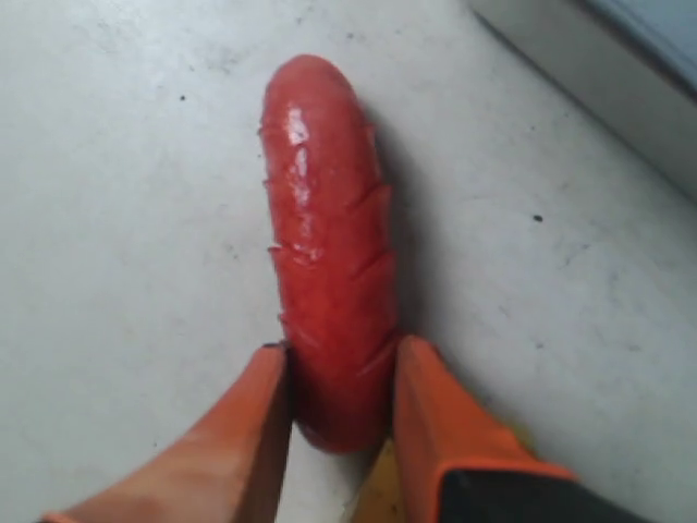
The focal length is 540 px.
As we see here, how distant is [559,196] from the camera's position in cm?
13.8

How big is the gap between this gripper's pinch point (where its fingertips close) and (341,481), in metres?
0.04

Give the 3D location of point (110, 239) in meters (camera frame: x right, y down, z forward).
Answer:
(-0.070, 0.000, 0.160)

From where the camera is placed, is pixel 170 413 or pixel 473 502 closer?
pixel 473 502

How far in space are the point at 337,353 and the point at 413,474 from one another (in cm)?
2.7

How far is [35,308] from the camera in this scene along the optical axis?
163 millimetres

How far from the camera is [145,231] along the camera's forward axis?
158 millimetres

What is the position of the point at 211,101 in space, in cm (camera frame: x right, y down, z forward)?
(-3.9, -4.0, 15.6)

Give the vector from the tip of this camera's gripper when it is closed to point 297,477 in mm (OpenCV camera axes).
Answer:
(-13, 33, 27)

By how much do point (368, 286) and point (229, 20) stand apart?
0.09 meters

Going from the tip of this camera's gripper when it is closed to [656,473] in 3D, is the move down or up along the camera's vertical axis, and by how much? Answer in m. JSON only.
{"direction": "down", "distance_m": 0.025}

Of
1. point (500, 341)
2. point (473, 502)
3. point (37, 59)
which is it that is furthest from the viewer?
point (37, 59)

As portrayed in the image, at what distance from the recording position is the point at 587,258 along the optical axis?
0.449 feet

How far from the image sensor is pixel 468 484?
0.07 meters

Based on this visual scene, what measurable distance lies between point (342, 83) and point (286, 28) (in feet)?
0.15

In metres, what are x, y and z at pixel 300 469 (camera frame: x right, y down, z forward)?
(-0.013, 0.063, 0.147)

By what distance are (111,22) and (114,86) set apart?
2.0 centimetres

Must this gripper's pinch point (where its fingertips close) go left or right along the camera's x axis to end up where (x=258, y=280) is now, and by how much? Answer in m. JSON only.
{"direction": "left", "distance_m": 0.024}

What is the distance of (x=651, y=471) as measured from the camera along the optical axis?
5.18 inches

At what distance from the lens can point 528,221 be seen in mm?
139

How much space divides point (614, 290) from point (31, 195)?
0.17 m

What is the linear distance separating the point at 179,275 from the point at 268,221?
0.03 m

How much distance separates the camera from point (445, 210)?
0.469ft

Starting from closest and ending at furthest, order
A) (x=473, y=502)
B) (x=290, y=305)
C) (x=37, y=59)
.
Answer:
(x=473, y=502) → (x=290, y=305) → (x=37, y=59)

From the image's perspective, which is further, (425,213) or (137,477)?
(425,213)

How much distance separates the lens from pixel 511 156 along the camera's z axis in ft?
0.46

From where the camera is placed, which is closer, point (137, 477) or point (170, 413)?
point (137, 477)
